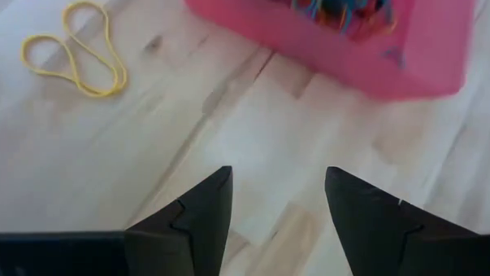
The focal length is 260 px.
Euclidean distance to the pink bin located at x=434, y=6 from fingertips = 304 mm
